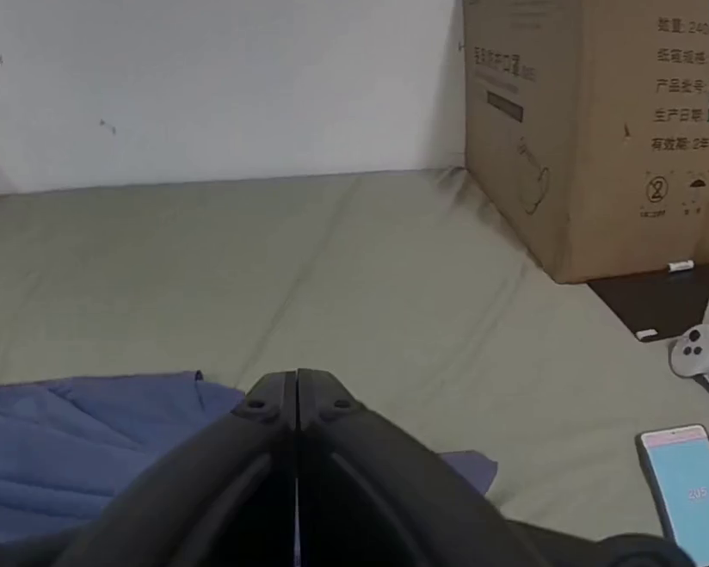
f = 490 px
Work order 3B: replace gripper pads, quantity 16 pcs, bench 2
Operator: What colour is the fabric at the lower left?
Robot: The fabric is blue.
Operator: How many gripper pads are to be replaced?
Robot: 16 pcs
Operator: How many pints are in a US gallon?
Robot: There are 8 pints in a US gallon.
Operator: How far is the point at (270, 274) from me, looking through this camera?
Robot: ~0.757 m.
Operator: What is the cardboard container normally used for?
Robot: Storing or shipping goods
Operator: Tell me the distance between the point at (270, 274) and the point at (40, 445).
Robot: ~0.432 m.
Operator: Is it more than 0.7 m from the camera to the point at (40, 445)? Return a boolean.
Robot: False
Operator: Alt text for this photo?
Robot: A gripper reaches over a cloth-covered surface with folded fabric, a box and a phone.
Operator: the depth at the surface at (198, 22)?
Robot: ~1.008 m.
